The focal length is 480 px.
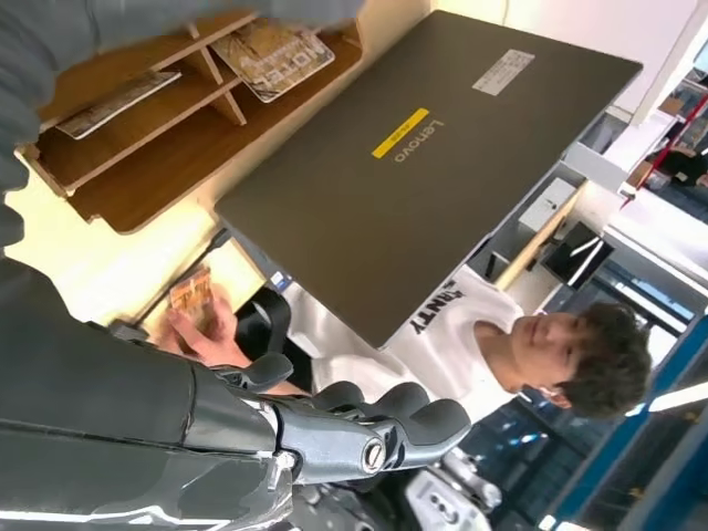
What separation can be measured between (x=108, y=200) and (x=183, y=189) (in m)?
0.035

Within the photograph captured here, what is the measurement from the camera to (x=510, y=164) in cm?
35.1

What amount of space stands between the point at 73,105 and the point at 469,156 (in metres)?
0.270

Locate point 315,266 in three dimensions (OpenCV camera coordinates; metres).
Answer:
(-0.028, 0.000, 0.353)

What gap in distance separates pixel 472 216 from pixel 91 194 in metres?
0.237

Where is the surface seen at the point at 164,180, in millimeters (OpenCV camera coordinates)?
(-91, -41, 228)

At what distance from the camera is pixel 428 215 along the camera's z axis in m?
0.348

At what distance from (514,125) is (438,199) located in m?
0.088

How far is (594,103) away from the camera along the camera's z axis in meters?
0.365

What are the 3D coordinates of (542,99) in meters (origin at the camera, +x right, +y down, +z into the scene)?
(0.150, -0.132, 0.381)

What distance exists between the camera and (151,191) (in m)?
0.225

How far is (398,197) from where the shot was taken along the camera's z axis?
1.197 feet

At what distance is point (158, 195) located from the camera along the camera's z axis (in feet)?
0.734

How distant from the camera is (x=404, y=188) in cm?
36.9

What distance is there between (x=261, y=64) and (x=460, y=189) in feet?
0.588

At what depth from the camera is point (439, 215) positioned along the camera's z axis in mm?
345

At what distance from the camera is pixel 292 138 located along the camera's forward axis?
43.7 cm

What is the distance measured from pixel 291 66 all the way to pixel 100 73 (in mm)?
85
